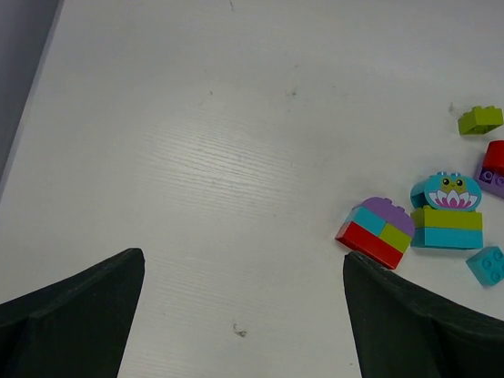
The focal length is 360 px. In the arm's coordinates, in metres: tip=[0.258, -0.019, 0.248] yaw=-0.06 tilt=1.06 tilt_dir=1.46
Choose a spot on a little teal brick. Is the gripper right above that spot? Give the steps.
Little teal brick: at (488, 265)
Going straight down, the gripper lands at: (232, 271)
Error right in the image ≈ 0.270 m
Error up in the image ≈ 0.005 m
Image right, in the arm's axes = (cos(yaw), sin(yaw)) = (cos(-0.06), sin(-0.06)) = (0.998, -0.060)
Image up, in the arm's axes = (-sin(yaw), cos(yaw)) = (0.060, 0.998)
Move = error right × image right + error up × image up = 0.270 × (0.998, -0.060) + 0.005 × (0.060, 0.998) = (0.270, -0.011) m
New position = tip + move = (0.258, -0.019) + (0.270, -0.011) = (0.528, -0.030) m
Length of the move = √(0.270² + (-0.011)²) = 0.270 m
Lined up (within 0.02 m)? 0.270 ≥ 0.02, so no
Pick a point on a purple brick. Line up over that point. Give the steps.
Purple brick: at (381, 206)
Going straight down, the gripper lands at: (232, 271)
Error right in the image ≈ 0.151 m
Error up in the image ≈ 0.065 m
Image right, in the arm's axes = (cos(yaw), sin(yaw)) = (cos(-0.06), sin(-0.06)) = (0.998, -0.060)
Image up, in the arm's axes = (-sin(yaw), cos(yaw)) = (0.060, 0.998)
Move = error right × image right + error up × image up = 0.151 × (0.998, -0.060) + 0.065 × (0.060, 0.998) = (0.155, 0.056) m
New position = tip + move = (0.258, -0.019) + (0.155, 0.056) = (0.413, 0.037) m
Length of the move = √(0.155² + 0.056²) = 0.165 m
Lined up before moving (within 0.02 m)? 0.165 ≥ 0.02, so no
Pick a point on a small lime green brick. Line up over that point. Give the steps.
Small lime green brick: at (478, 120)
Going straight down, the gripper lands at: (232, 271)
Error right in the image ≈ 0.266 m
Error up in the image ≈ 0.161 m
Image right, in the arm's axes = (cos(yaw), sin(yaw)) = (cos(-0.06), sin(-0.06)) = (0.998, -0.060)
Image up, in the arm's axes = (-sin(yaw), cos(yaw)) = (0.060, 0.998)
Move = error right × image right + error up × image up = 0.266 × (0.998, -0.060) + 0.161 × (0.060, 0.998) = (0.275, 0.145) m
New position = tip + move = (0.258, -0.019) + (0.275, 0.145) = (0.533, 0.126) m
Length of the move = √(0.275² + 0.145²) = 0.311 m
Lined up before moving (within 0.02 m)? 0.311 ≥ 0.02, so no
